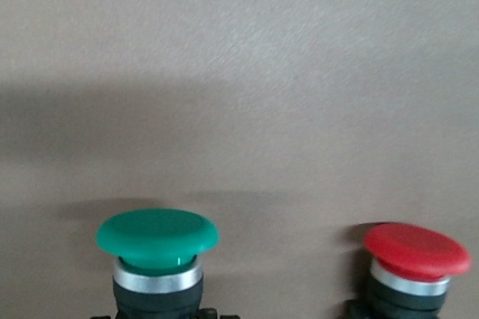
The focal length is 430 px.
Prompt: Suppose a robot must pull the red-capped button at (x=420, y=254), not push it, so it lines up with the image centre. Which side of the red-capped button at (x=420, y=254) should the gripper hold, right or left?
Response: Left.

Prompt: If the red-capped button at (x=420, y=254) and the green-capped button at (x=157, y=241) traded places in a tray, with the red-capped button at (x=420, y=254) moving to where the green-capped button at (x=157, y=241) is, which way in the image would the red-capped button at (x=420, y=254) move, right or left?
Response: Left.

